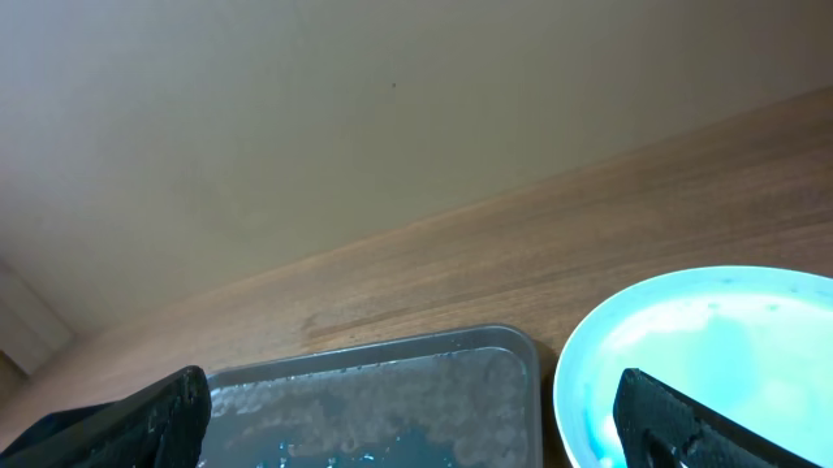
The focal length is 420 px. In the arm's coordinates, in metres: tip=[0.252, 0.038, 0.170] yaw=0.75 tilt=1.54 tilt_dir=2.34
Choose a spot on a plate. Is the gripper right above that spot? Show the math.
Plate: pixel (703, 351)
Spot straight below the gripper: below the image
Error right in the image ≈ 0.122 m
Error up in the image ≈ 0.137 m
Image right, in the arm's axes = (cos(yaw), sin(yaw)) = (cos(0.75), sin(0.75)) = (0.732, 0.682)
Image up, in the arm's axes = (-sin(yaw), cos(yaw)) = (-0.682, 0.732)
Move = error right × image right + error up × image up = 0.122 × (0.732, 0.682) + 0.137 × (-0.682, 0.732) = (-0.004, 0.183) m
Goal = tip + move = (0.252, 0.038) + (-0.004, 0.183) = (0.248, 0.221) m
Length of the move = √((-0.004)² + 0.183²) = 0.183 m
Lined up (within 0.02 m)? 0.183 ≥ 0.02, so no
